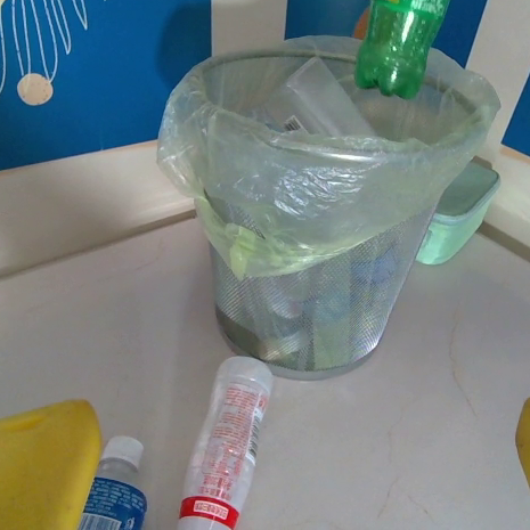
A tray lid slides in from the camera's right side. Which is hidden last: the green bottle at 407,10 or the white bottle at 220,473?
the white bottle
Which of the green bottle at 407,10 or the white bottle at 220,473 sits with a smaller gap to the image's lower border?
the white bottle
Which edge of the green bottle at 407,10, left or right as the camera sees it, should a person grab to hold it at the end nearest the gripper?
left
